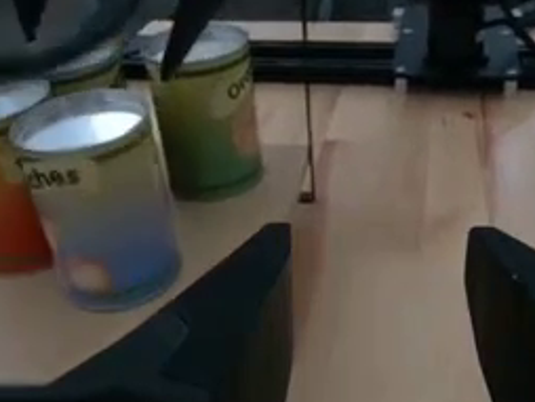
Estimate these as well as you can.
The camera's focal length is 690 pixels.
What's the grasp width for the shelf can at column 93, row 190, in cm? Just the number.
6.7
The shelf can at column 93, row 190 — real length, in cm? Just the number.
11.9
